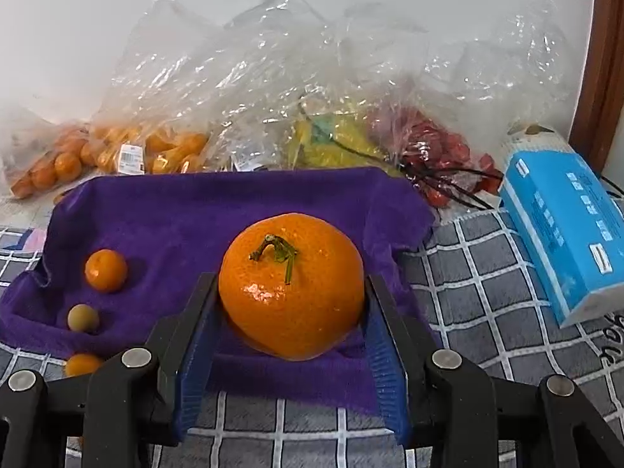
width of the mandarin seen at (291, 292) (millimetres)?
roughly 41 millimetres
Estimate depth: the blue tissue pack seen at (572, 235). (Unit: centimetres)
roughly 24.5 centimetres
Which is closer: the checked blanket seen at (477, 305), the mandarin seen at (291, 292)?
the mandarin
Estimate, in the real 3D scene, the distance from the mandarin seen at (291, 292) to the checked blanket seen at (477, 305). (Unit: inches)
roughly 9.8 inches
